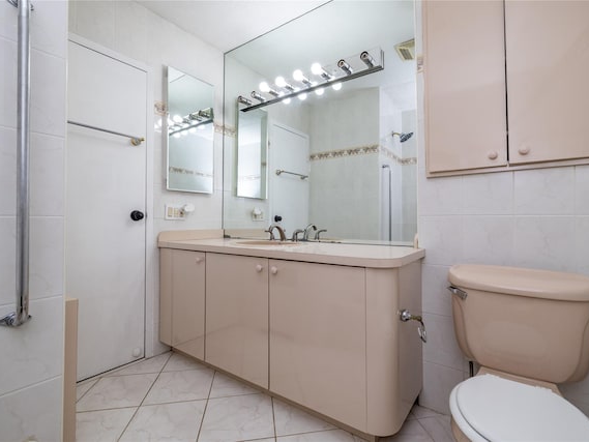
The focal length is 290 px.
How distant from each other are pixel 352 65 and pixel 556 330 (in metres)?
1.73

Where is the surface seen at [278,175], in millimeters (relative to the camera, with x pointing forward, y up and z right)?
(2243, 352, -117)

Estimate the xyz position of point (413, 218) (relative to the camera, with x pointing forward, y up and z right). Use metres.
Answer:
(1.54, 0.01, 0.64)

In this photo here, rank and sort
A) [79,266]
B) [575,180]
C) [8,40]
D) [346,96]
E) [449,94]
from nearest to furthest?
[8,40]
[575,180]
[449,94]
[79,266]
[346,96]

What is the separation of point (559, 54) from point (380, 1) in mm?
1008

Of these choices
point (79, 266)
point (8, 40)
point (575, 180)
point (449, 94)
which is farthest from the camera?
point (79, 266)

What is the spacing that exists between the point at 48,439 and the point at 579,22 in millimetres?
2379

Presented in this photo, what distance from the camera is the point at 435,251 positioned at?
1.40m

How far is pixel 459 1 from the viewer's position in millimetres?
1322

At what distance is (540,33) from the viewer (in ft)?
3.71

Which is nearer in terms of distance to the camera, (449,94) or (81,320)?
(449,94)

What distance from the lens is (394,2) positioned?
162 centimetres

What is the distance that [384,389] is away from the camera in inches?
43.1

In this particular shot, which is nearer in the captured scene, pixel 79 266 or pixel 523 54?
pixel 523 54

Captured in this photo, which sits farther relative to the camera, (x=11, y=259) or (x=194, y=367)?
(x=194, y=367)

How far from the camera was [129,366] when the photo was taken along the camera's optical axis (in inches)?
72.1

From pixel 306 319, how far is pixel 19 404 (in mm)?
976

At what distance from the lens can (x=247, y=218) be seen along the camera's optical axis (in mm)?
2365

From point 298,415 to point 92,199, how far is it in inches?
63.0

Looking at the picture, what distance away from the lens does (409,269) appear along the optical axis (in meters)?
1.25

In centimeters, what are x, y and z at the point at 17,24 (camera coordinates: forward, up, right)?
(89, 59, -83)

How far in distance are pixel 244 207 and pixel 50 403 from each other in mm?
1632

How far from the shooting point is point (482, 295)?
1.08m
